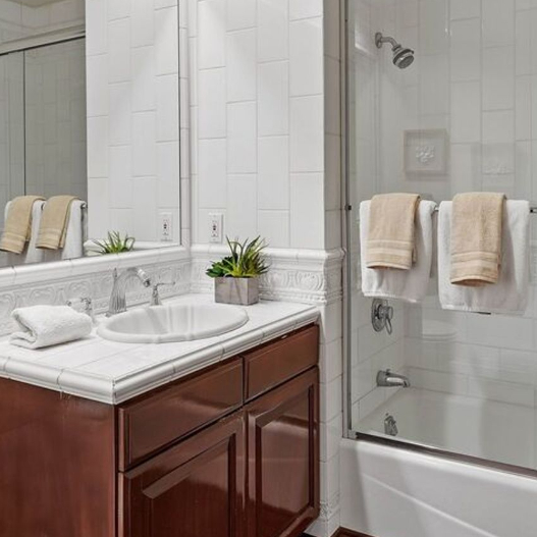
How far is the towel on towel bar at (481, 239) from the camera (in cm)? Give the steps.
Edge pixels: (479, 192), (472, 286)
Actual size ≈ 29.1 cm
Apparent size = √((479 − 472)² + (286 − 192)²) = 94 px
Focal length ≈ 610 px
Distance = focal length × actual size ÷ apparent size = 610 × 29.1 ÷ 94 = 188.8 cm
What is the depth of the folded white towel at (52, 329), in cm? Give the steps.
Edge pixels: (14, 323), (93, 323)
Actual size ≈ 20.5 cm
Apparent size = 93 − 14 = 79 px
Distance = focal length × actual size ÷ apparent size = 610 × 20.5 ÷ 79 = 158.3 cm
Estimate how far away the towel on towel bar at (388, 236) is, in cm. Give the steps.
Edge pixels: (395, 192), (387, 269)
Actual size ≈ 25.5 cm
Apparent size = √((395 − 387)² + (269 − 192)²) = 77 px
Distance = focal length × actual size ÷ apparent size = 610 × 25.5 ÷ 77 = 202.0 cm
